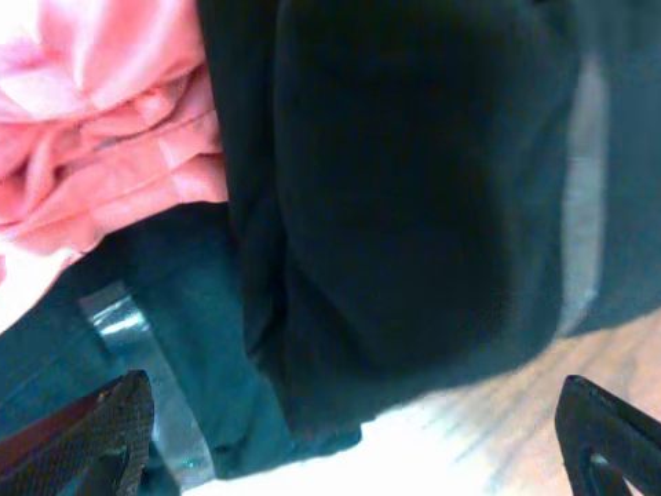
Query: Which is further off, the point at 42,415 or the pink garment at 70,126?
[a] the pink garment at 70,126
[b] the point at 42,415
Result: [b]
Query: Depth check: which is nearer the camera, the point at 415,471 or the point at 223,418?
[a] the point at 223,418
[b] the point at 415,471
Result: [a]
Query: Estimate depth: the point at 529,422.
[a] 3.3 cm
[b] 19.7 cm
[c] 6.0 cm
[d] 10.9 cm
Result: [b]
Query: What's the camera's distance to the point at 7,380?
[a] 12.3 cm
[b] 24.9 cm
Result: [a]
